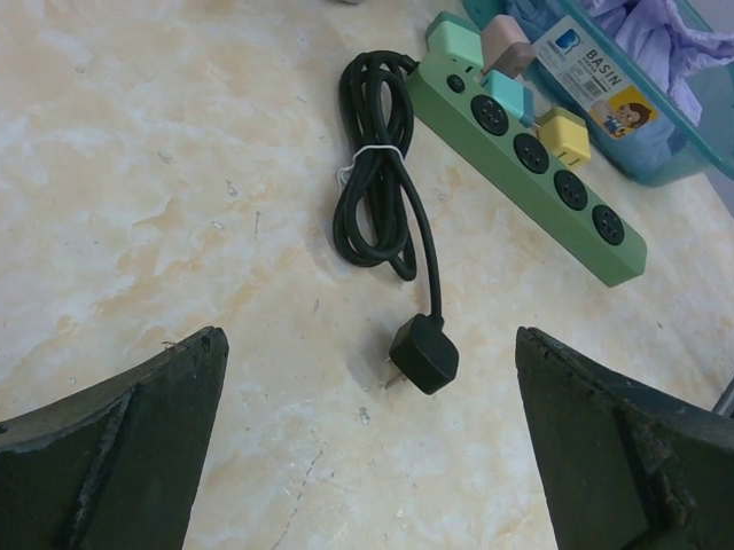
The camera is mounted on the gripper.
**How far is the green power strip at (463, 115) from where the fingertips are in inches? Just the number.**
10.5

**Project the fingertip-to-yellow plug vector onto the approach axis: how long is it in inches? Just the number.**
11.6

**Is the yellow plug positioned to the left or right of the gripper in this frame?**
right

